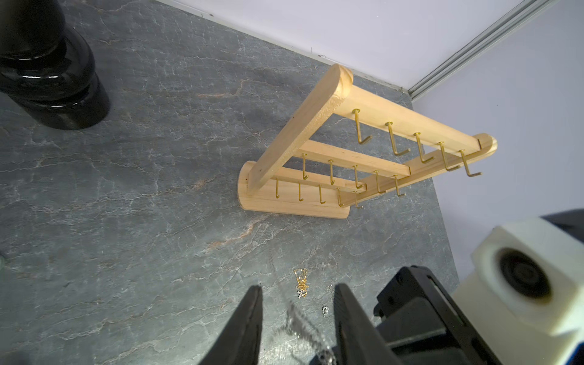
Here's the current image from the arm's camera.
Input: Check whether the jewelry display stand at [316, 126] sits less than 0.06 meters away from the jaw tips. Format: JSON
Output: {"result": false}
